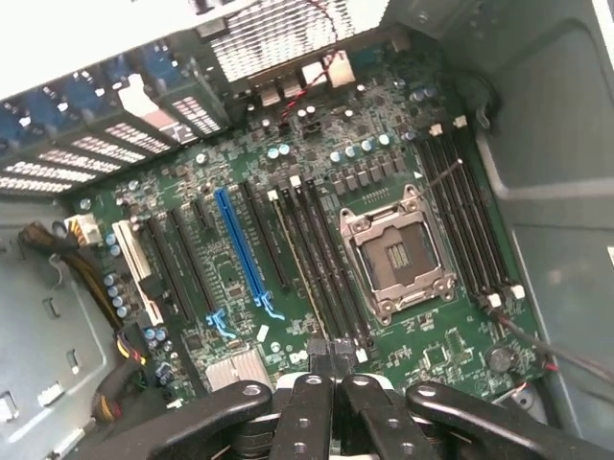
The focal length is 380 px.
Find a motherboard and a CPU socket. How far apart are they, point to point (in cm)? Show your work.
Motherboard: at (338, 218), depth ≈ 31.1 cm
CPU socket: at (393, 241), depth ≈ 31.0 cm
Gap in the image plane ≈ 5.0 cm
Depth gap = 31.1 − 31.0 = 0.1 cm
Total distance = √(gap in the image plane² + depth gap²) = √(5.0² + 0.1²) = 5.0 cm
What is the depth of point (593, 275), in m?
0.237
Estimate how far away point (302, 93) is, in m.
0.290
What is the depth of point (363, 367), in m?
0.317
